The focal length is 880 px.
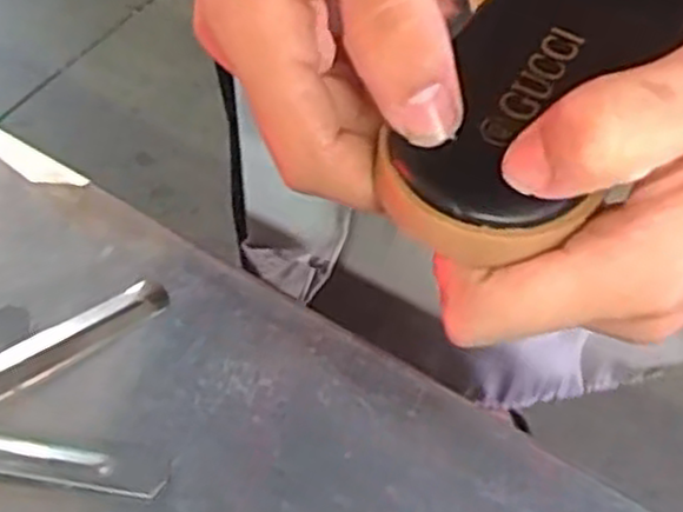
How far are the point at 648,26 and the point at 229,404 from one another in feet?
0.84

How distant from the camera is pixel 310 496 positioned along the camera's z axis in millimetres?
212

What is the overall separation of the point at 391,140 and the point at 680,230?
7.1 centimetres

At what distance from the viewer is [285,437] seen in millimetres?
220

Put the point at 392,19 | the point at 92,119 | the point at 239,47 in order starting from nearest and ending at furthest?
the point at 392,19 → the point at 239,47 → the point at 92,119

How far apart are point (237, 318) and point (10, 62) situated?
1.28 m

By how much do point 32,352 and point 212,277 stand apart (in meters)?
0.05

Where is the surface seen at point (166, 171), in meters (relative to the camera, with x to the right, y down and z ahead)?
(-0.256, -0.124, 1.273)

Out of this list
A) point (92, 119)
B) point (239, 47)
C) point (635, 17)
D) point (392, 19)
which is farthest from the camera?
point (92, 119)

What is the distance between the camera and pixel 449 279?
220mm

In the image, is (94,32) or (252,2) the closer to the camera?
(252,2)

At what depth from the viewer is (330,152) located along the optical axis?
8.97 inches

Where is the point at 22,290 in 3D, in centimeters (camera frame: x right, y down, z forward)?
(-8.8, 0.9, 24.0)

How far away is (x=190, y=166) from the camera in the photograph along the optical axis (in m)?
1.27

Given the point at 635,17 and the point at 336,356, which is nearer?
the point at 336,356

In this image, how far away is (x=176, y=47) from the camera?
4.632 ft

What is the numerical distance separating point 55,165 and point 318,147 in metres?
0.09

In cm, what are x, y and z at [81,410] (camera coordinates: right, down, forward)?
(-6.5, 3.9, 22.0)

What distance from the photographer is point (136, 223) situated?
0.26 metres

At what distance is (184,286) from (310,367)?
0.04 metres

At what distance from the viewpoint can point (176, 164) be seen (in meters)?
1.28

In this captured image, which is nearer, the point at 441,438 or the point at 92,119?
the point at 441,438

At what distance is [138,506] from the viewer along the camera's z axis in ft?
0.67
